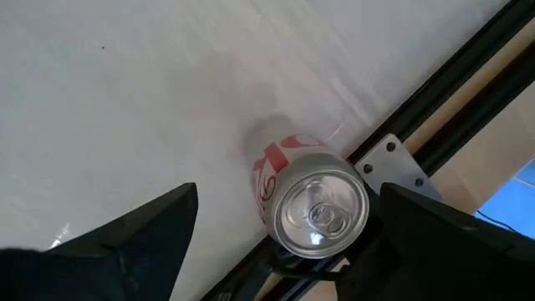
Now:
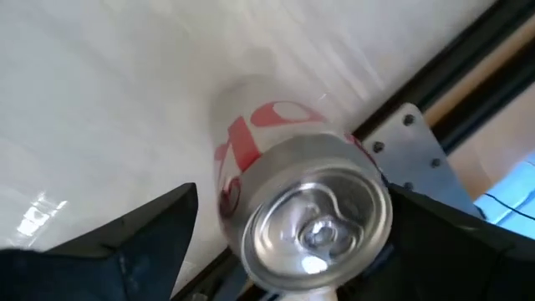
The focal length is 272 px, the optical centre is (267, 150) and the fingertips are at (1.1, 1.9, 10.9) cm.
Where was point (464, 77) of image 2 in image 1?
[438, 108]
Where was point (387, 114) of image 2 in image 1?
[373, 143]
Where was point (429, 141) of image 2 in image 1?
[410, 164]
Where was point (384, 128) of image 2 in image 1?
[371, 153]
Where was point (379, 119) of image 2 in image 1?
[367, 147]
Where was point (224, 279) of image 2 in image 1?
[244, 280]
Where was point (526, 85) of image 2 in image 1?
[491, 115]
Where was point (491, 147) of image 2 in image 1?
[471, 170]
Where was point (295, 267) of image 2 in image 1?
[307, 239]
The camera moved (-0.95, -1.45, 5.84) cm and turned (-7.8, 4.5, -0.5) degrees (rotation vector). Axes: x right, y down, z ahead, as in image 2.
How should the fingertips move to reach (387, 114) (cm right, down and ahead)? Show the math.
In image 1: (373, 143)
Lens distortion: small
With the camera's turn undone = (373, 143) rotated by (7.8, -4.5, 0.5) degrees = (350, 107)
Shift in x = 350 - 387 = -37 px
Pixels from centre = 350 - 267 = 83 px
Depth = (focal length × move right - pixels from centre × move ahead) / shift = (272 × (-0.95) - 83 × 5.84) / (-37) = (-258.4 - 484.72) / (-37) = -743.12 / (-37) = 20.1 cm
Right of the camera = (x - centre x) × depth / focal length = (387 - 267) × 20.1 / 272 = 8.9 cm
Down from the camera = (y - centre y) × depth / focal length = (114 - 150) × 20.1 / 272 = -2.7 cm
Offset = (right, down, depth) - fingertips = (8.9, -2.7, 20.1) - (1.1, 1.9, 10.9) = (7.8, -4.6, 9.2) cm
Would the fingertips close on that exact spot? no
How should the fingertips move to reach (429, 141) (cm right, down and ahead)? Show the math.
In image 1: (410, 164)
Lens distortion: small
With the camera's turn undone = (410, 164) rotated by (7.8, -4.5, 0.5) degrees = (384, 128)
Shift in x = 384 - 429 = -45 px
Pixels from centre = 384 - 267 = 117 px
Depth = (focal length × move right - pixels from centre × move ahead) / shift = (272 × (-0.95) - 117 × 5.84) / (-45) = (-258.4 - 683.28) / (-45) = -941.68 / (-45) = 20.9 cm
Right of the camera ≈ 12.6 cm
Down from the camera ≈ -0.7 cm
Offset = (right, down, depth) - fingertips = (12.6, -0.7, 20.9) - (1.1, 1.9, 10.9) = (11.5, -2.6, 10.0) cm
Would the fingertips close on that exact spot? no
